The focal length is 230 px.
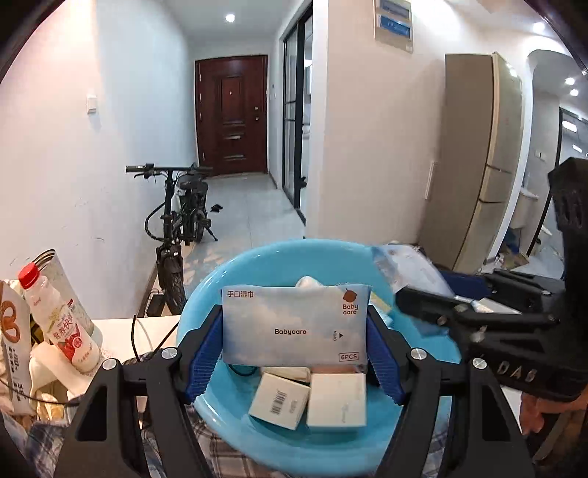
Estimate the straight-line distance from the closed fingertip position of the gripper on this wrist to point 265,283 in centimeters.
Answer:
18.9

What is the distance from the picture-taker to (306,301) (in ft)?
0.355

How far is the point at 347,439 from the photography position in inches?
6.35

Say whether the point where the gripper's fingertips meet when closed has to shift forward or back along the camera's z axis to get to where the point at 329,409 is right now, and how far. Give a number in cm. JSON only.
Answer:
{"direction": "forward", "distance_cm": 4.4}

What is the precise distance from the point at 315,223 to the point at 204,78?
10.469 ft

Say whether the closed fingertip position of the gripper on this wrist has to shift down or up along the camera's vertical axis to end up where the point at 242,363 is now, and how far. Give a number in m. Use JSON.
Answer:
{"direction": "down", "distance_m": 0.022}

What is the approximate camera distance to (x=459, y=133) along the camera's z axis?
1.102 meters

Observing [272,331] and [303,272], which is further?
[303,272]

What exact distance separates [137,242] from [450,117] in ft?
7.724

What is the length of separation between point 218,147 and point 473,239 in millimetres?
3733

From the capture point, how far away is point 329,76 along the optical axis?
1.002 meters

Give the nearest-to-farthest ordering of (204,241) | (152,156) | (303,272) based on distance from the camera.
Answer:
1. (303,272)
2. (152,156)
3. (204,241)

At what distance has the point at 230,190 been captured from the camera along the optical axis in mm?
3110

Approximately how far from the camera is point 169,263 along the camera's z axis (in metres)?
1.078

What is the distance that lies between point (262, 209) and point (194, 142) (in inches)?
71.12

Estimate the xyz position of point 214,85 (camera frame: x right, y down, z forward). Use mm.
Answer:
(-1286, -2623, 2783)

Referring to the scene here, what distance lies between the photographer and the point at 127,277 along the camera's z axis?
3.480 feet

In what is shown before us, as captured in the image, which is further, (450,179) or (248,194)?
(248,194)

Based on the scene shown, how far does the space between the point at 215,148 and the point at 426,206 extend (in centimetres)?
329.2

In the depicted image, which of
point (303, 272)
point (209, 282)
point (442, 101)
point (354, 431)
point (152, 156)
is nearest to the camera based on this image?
point (354, 431)

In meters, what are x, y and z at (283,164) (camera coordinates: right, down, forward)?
(-0.134, -1.129, 2.892)

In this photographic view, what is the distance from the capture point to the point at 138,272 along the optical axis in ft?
3.998

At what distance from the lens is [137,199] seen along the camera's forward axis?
1.248 m

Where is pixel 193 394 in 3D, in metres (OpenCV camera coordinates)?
(-0.036, 0.052, 0.063)

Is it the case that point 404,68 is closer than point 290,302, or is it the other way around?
point 290,302

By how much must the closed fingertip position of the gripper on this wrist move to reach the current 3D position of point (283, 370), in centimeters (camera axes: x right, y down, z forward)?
(-1.2, 9.8, 9.2)

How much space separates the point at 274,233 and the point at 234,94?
103.67 inches
